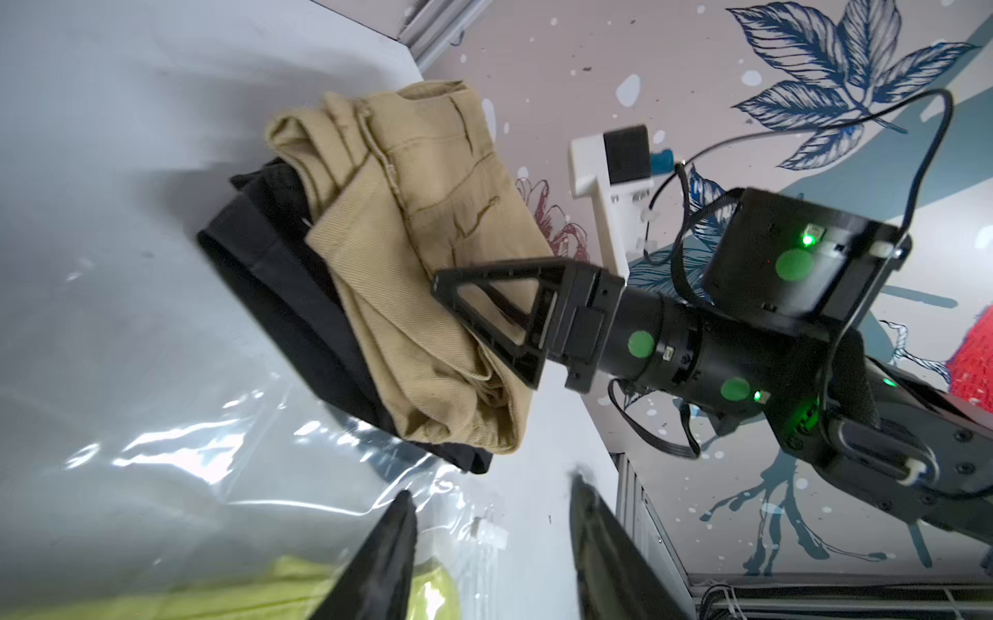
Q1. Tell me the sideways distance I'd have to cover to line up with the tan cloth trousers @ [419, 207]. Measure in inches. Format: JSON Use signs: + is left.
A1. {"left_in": 2.0}

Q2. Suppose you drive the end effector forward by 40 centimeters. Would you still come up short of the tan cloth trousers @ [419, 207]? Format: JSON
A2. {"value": false}

